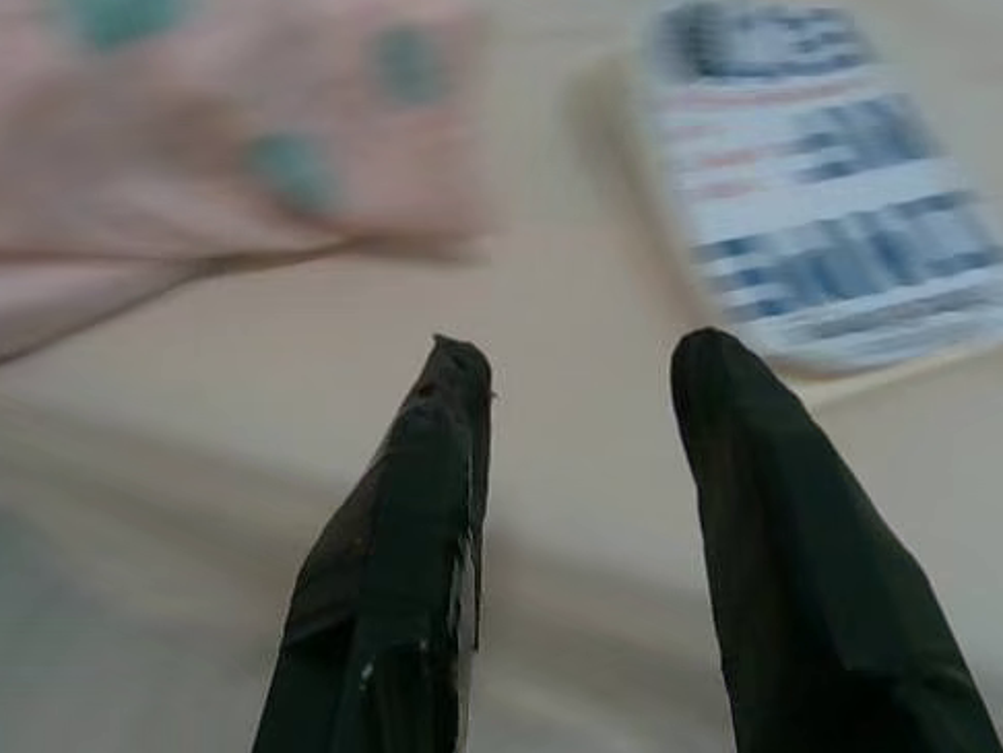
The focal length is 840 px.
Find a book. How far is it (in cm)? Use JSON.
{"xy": [822, 199], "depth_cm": 36.6}
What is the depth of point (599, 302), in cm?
36.6
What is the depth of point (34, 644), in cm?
82.2
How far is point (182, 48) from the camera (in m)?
0.292
